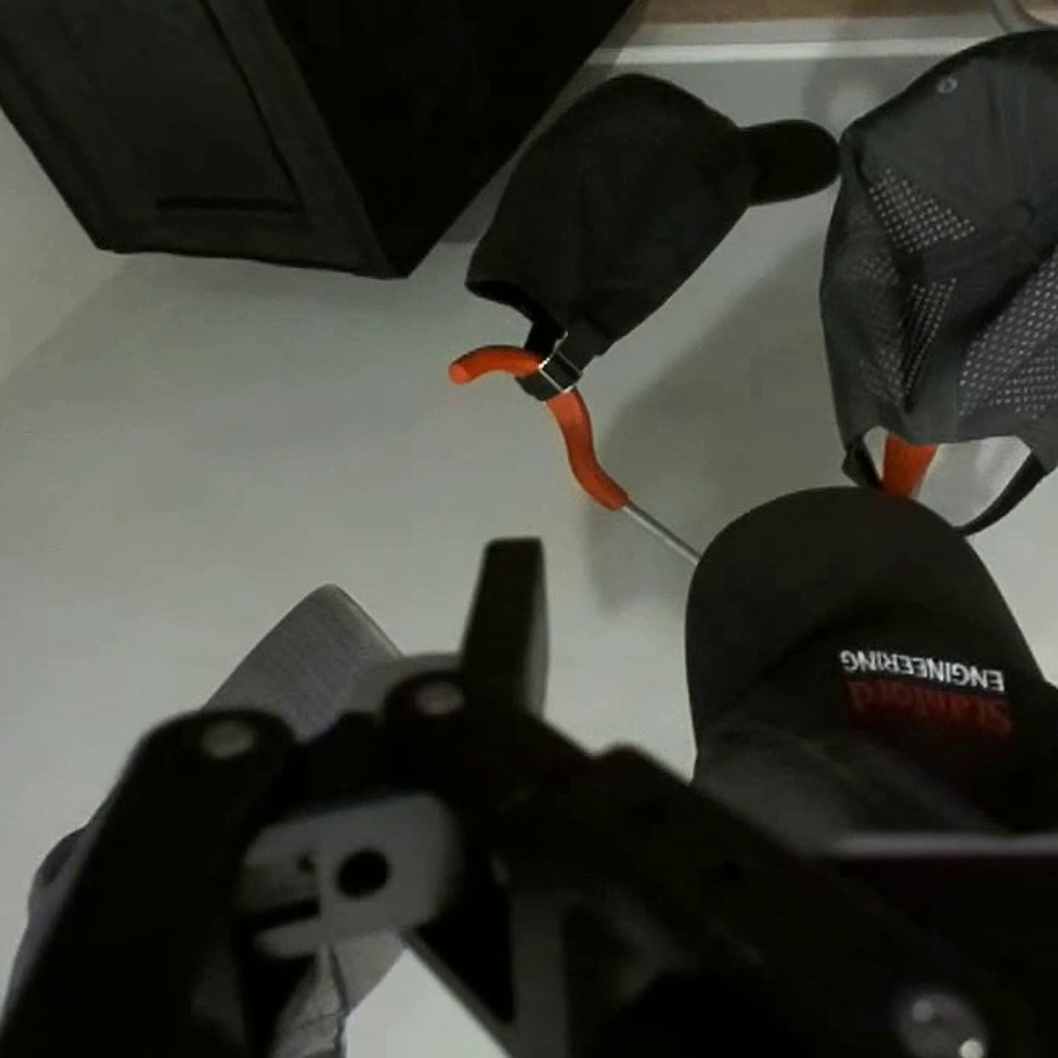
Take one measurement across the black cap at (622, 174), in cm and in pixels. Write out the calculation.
Actual size ≈ 11.7 cm
Edge pixels: (573, 107), (694, 272)
Size in pixels = √((694 - 573)² + (272 - 107)²) = 205 px
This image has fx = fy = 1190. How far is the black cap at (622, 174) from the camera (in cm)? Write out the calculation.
Depth = focal length · actual size / size in pixels = 1190 · 11.7 / 205 = 67.9 cm
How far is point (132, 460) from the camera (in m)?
1.39
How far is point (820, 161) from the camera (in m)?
0.78
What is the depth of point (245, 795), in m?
0.10
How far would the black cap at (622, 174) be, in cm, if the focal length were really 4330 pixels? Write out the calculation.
Depth = focal length · actual size / size in pixels = 4330 · 11.7 / 205 = 247.1 cm
